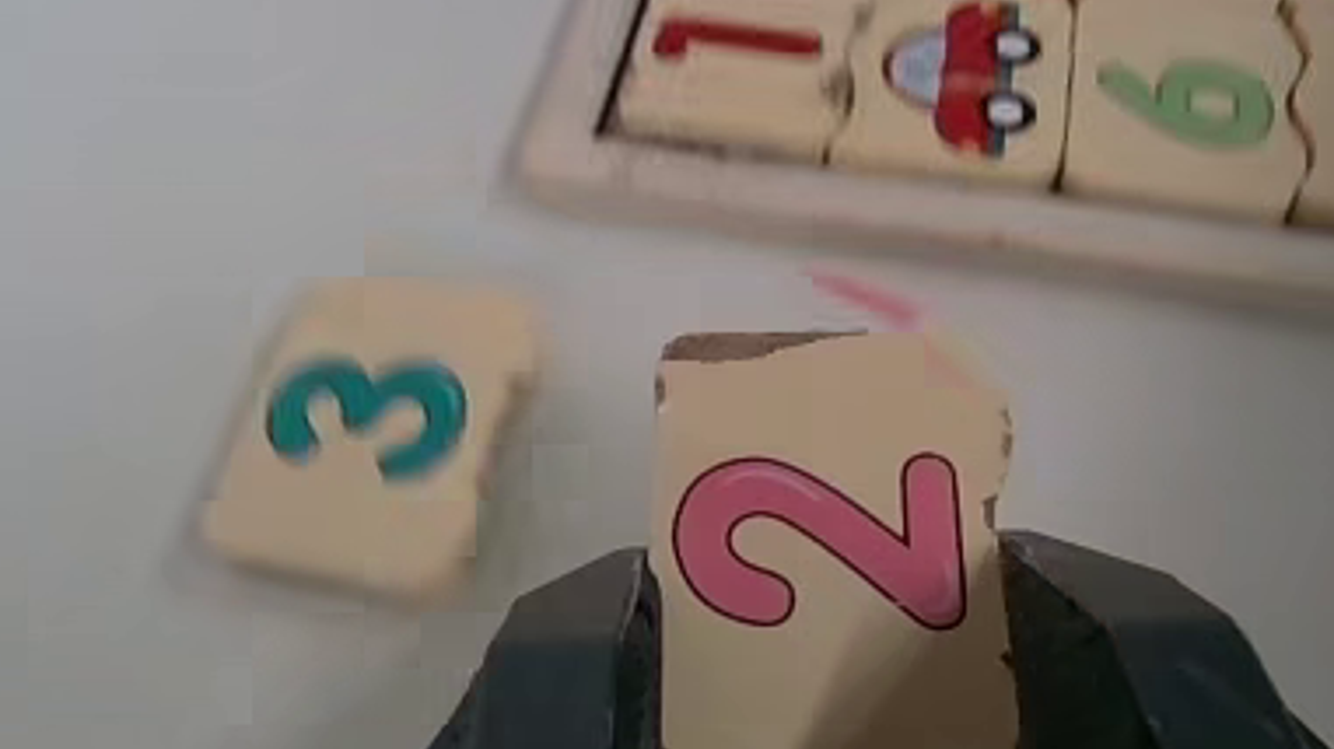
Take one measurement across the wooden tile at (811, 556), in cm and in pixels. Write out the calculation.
True span ≈ 2.4 cm
Endpoints: (652, 559), (995, 553)
Span in the image = √((995 − 652)² + (559 − 553)²) = 343 px
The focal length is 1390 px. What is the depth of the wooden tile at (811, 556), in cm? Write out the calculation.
Depth = focal length × true span / span in the image = 1390 × 2.4 / 343 = 9.7 cm
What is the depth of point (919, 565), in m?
0.098
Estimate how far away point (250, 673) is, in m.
0.130
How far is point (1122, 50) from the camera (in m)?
0.172
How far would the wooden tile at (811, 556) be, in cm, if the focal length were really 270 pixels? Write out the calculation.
Depth = focal length × true span / span in the image = 270 × 2.4 / 343 = 1.9 cm
